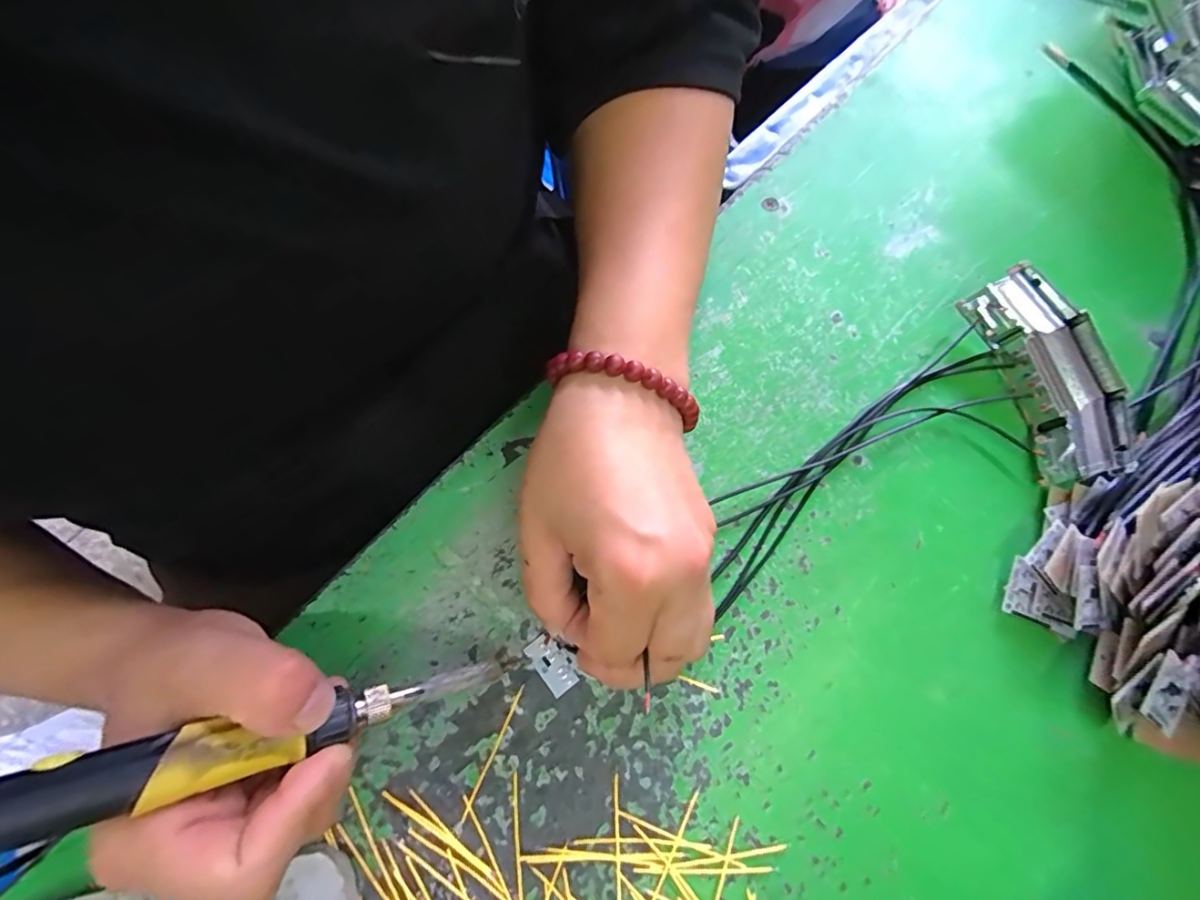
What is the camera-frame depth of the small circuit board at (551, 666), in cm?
23.7
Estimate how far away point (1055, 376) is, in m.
0.244
